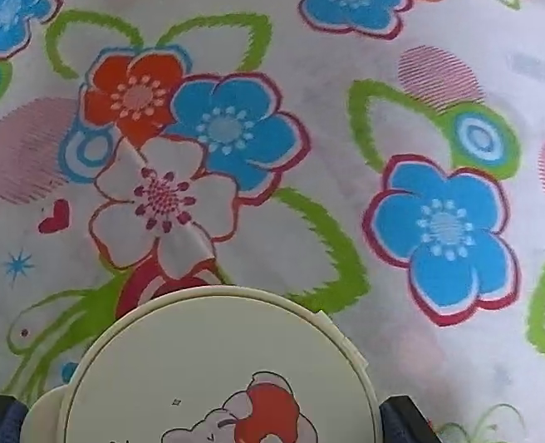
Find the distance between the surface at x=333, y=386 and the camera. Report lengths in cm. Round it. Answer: The camera is 11 centimeters from the surface at x=333, y=386.
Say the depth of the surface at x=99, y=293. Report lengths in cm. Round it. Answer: Its depth is about 20 centimeters.
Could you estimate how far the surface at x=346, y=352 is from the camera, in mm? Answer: The camera is 116 millimeters from the surface at x=346, y=352.
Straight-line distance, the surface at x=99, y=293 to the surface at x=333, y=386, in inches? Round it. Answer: Estimated: 5 inches.
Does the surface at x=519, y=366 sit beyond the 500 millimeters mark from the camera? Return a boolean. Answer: False
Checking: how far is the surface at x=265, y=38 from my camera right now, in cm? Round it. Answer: Depth: 28 centimeters.
